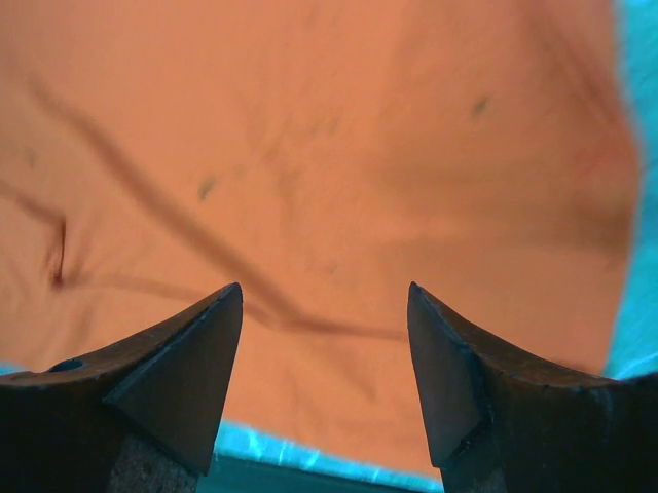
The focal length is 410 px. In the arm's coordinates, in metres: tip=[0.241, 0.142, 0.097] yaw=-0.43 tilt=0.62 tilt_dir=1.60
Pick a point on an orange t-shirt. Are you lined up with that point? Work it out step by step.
Orange t-shirt: at (308, 154)
Going straight down, the gripper lands at: (376, 228)
Error right in the image ≈ -0.039 m
Error up in the image ≈ 0.040 m
Image right, in the arm's axes = (cos(yaw), sin(yaw)) = (cos(-0.43), sin(-0.43)) = (0.909, -0.417)
Image up, in the arm's axes = (-sin(yaw), cos(yaw)) = (0.417, 0.909)
Move = error right × image right + error up × image up = -0.039 × (0.909, -0.417) + 0.040 × (0.417, 0.909) = (-0.019, 0.053) m
Target = tip + move = (0.241, 0.142) + (-0.019, 0.053) = (0.222, 0.195) m
Length of the move = √((-0.019)² + 0.053²) = 0.056 m
Lined up (within 0.02 m)? 0.056 ≥ 0.02, so no
